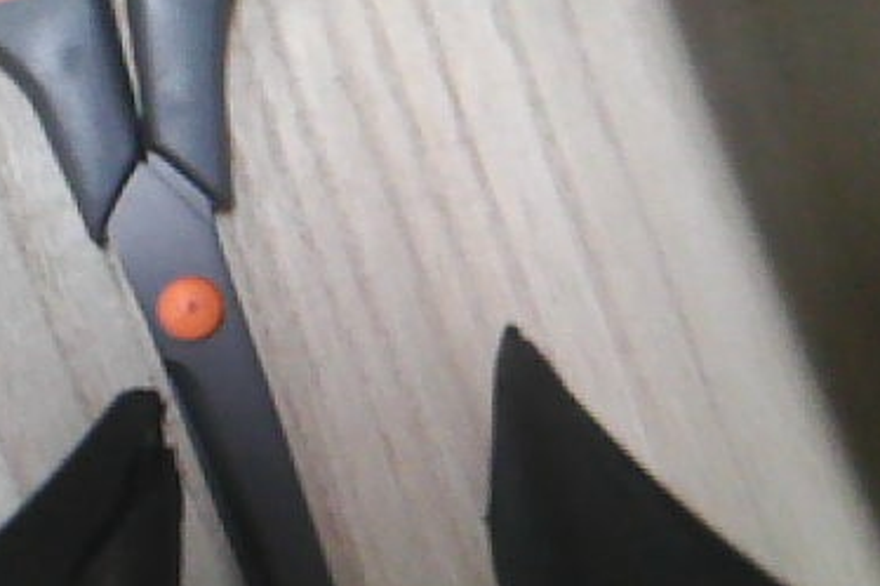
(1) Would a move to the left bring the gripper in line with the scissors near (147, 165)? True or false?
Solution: true
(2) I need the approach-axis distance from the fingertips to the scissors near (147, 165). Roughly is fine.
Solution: 3 inches
